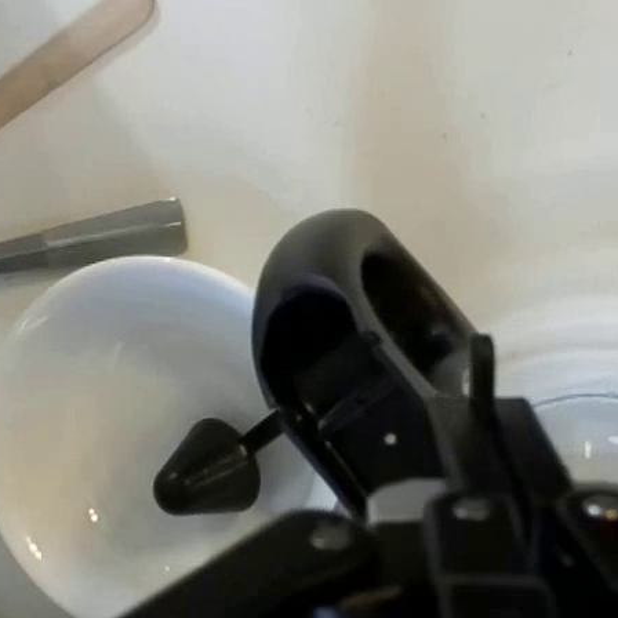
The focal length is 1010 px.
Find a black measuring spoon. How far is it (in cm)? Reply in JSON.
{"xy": [208, 475], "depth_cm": 34.1}
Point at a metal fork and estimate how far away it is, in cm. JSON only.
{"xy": [31, 254], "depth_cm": 37.7}
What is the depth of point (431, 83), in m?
0.330
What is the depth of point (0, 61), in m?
0.378
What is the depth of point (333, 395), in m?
0.219
